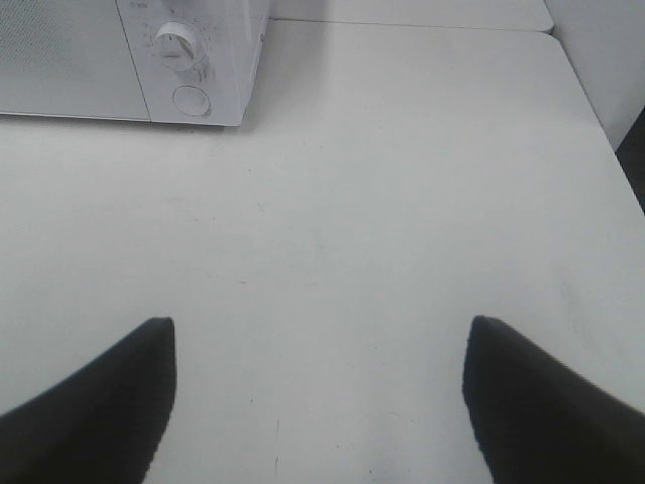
Horizontal centring requires the white dial to move toward the right.
To be in the horizontal centre of the wrist-camera image, the round button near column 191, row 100 would need to be nudged to the right.
